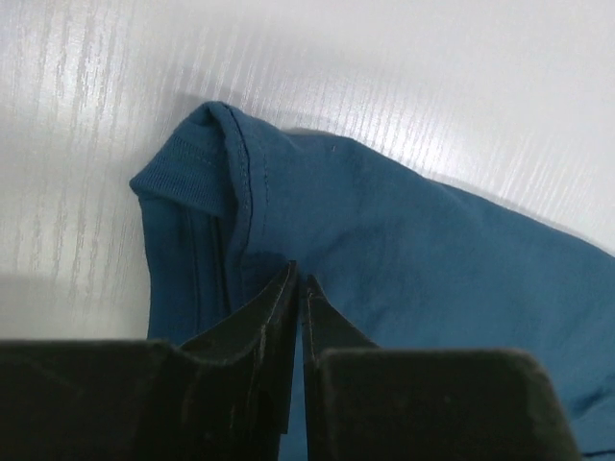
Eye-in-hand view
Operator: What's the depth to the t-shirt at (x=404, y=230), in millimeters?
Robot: Approximately 160 millimeters.
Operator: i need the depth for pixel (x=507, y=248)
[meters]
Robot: Roughly 0.180 meters from the viewpoint.
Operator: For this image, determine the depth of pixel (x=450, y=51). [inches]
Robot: Estimated at 5.9 inches.
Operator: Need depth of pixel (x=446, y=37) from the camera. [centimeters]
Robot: About 14.9 centimeters.
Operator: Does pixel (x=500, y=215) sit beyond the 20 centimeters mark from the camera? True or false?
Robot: false
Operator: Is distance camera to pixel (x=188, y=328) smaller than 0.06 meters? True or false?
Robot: false
